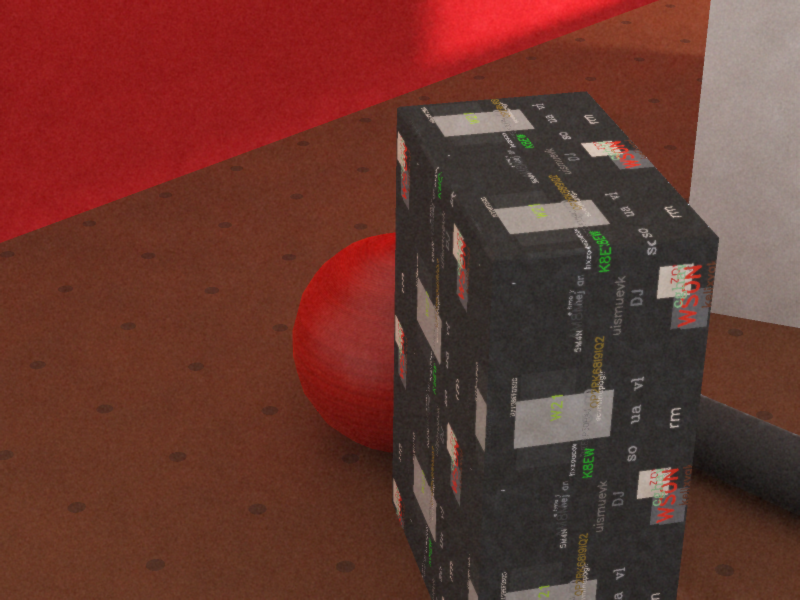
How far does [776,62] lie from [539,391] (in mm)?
251

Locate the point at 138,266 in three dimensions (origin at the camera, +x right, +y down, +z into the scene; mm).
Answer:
(-113, -15, 719)

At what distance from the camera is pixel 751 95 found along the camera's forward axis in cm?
64.1

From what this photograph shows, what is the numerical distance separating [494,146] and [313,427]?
175 mm

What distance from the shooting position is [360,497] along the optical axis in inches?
22.57

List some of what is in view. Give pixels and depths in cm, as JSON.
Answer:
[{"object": "box", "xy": [543, 352], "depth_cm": 43.0}]

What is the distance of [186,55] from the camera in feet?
2.81

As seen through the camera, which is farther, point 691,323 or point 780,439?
point 780,439

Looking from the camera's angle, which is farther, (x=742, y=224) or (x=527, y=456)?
(x=742, y=224)

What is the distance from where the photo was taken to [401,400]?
0.54 metres

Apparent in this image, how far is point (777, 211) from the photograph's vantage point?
0.66 metres

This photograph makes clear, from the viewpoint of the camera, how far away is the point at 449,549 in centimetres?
49.3

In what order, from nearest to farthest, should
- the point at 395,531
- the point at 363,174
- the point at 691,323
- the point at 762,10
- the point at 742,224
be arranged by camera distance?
the point at 691,323
the point at 395,531
the point at 762,10
the point at 742,224
the point at 363,174

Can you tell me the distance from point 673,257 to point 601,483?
0.229 feet

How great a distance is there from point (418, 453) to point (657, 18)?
55.4 cm

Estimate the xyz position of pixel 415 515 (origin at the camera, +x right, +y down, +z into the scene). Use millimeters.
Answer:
(5, 69, 535)

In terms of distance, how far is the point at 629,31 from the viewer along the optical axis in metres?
0.99

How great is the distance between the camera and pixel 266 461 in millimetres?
592
